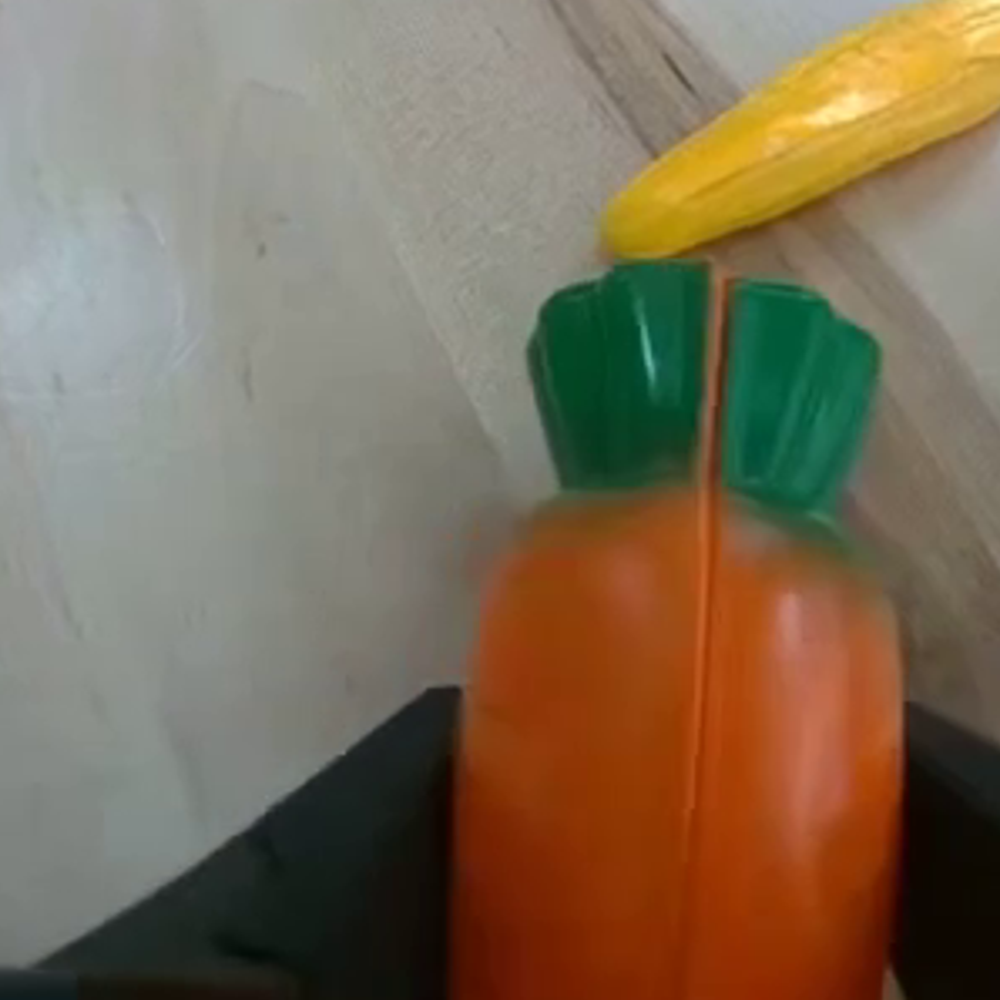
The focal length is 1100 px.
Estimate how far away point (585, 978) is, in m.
0.074
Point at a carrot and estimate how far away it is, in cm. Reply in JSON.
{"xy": [679, 726], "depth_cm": 7.5}
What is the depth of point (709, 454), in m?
0.088
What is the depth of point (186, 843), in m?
0.109
